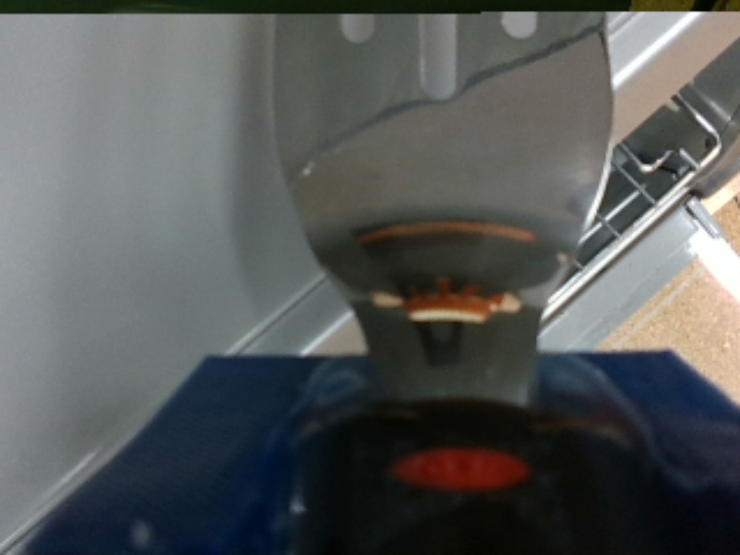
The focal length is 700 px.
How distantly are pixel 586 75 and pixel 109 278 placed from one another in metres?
0.096

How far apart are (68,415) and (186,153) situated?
0.183 ft

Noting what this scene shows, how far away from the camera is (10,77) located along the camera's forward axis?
149mm

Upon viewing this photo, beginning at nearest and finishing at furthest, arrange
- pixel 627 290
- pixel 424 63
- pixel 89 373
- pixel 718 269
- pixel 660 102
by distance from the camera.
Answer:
pixel 424 63 < pixel 89 373 < pixel 660 102 < pixel 627 290 < pixel 718 269

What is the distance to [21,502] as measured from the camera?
0.133m

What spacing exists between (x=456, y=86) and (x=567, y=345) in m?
0.237

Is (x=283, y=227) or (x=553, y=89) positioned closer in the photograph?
(x=553, y=89)

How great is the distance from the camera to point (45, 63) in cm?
15.0

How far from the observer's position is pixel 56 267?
0.141 metres

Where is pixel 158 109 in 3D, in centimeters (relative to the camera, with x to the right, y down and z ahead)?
(-4.6, -3.4, 14.7)

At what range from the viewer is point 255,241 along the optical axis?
5.53 inches

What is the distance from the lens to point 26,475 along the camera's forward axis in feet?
0.438

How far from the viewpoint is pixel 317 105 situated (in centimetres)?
9.9

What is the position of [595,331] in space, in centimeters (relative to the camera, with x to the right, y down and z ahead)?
(9.5, 2.5, 31.6)

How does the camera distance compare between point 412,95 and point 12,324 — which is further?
point 12,324

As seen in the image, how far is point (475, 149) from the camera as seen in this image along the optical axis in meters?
0.096

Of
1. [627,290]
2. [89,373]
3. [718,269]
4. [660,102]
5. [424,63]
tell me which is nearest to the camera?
[424,63]

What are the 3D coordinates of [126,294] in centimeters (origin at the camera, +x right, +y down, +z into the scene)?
(-5.0, 0.4, 13.9)

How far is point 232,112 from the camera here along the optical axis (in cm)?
14.6

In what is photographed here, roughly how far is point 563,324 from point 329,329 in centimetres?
19.8

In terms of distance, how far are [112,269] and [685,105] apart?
0.216 m

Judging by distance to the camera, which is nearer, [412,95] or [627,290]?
[412,95]
